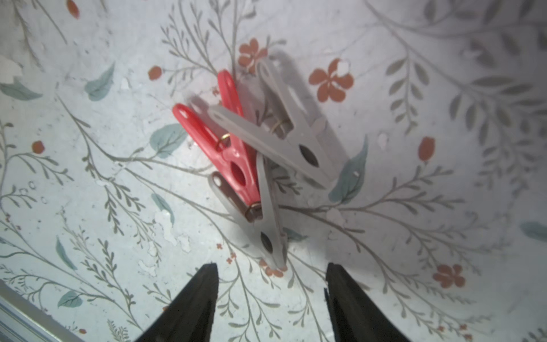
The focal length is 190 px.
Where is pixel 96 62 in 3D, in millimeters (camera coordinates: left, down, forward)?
(91, -51, 100)

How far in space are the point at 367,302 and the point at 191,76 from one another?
0.379ft

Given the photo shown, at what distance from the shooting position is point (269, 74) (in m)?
0.075

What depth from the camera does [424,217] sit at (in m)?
0.089

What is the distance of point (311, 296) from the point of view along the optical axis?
114 mm

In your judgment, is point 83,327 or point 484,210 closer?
point 484,210

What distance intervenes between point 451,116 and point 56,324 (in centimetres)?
32.6

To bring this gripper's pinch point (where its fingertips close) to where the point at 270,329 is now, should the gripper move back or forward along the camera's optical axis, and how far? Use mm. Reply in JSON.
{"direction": "forward", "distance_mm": 32}

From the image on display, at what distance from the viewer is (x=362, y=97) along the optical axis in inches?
3.19

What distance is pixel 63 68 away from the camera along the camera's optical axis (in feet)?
0.342

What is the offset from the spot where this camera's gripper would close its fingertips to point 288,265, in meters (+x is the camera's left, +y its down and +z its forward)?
(-0.010, 0.002, 0.016)

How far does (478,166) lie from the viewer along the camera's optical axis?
0.262ft

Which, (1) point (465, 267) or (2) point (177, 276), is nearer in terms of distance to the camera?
(1) point (465, 267)

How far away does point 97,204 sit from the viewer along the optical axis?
0.415 ft

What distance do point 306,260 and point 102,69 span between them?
146 mm

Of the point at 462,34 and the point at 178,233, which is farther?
the point at 178,233

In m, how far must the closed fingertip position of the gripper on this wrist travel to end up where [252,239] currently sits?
0.020

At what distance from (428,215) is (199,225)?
0.120 m

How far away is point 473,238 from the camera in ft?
0.288

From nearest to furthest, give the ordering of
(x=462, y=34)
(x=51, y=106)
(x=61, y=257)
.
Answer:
1. (x=462, y=34)
2. (x=51, y=106)
3. (x=61, y=257)

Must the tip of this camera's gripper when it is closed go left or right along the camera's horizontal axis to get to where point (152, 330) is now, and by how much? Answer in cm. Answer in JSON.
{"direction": "left", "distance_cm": 3.7}

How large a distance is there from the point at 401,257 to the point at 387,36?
0.311ft

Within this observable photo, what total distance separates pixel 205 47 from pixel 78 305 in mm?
221

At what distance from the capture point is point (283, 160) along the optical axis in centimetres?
7.8

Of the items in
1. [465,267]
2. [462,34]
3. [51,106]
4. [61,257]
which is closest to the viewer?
[462,34]

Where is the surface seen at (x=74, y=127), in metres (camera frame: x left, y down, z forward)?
(0.117, -0.022, 0.114)

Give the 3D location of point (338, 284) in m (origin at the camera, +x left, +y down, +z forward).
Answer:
(-0.029, 0.046, 0.081)
